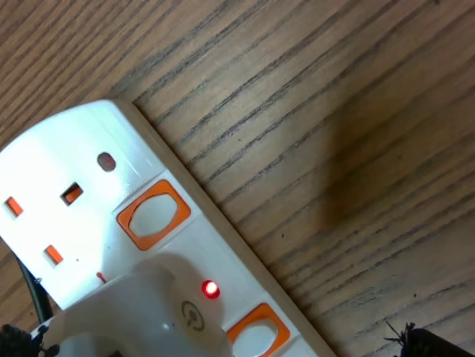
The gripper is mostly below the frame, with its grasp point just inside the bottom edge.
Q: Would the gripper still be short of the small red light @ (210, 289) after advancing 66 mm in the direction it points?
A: No
